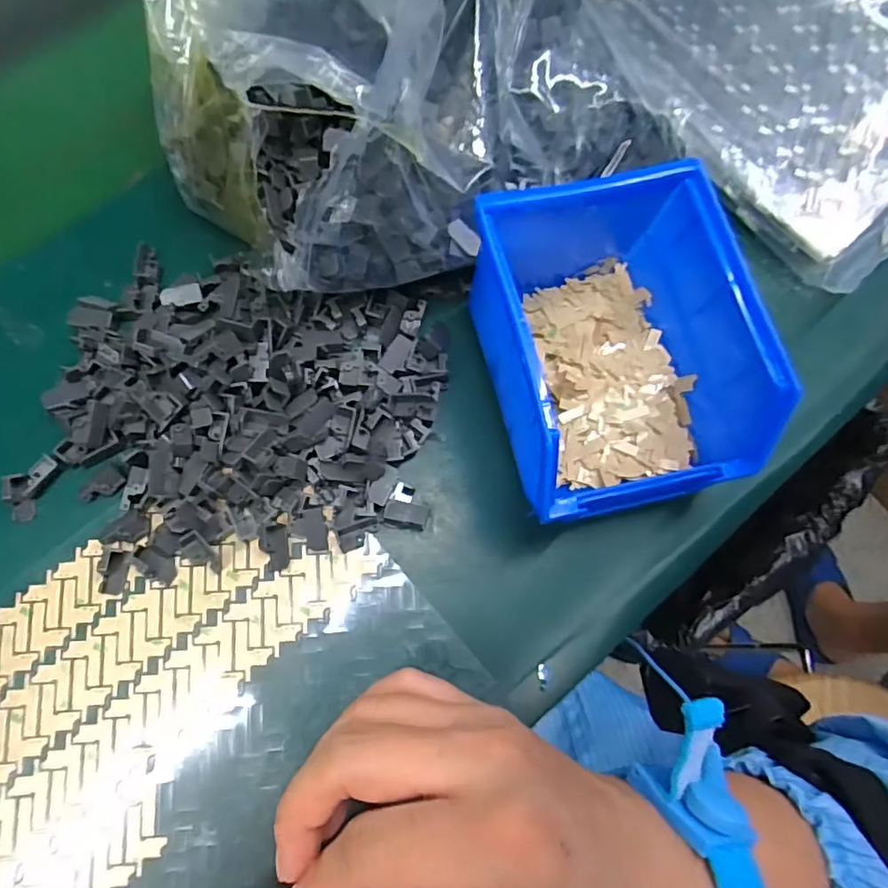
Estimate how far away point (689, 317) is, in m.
0.242
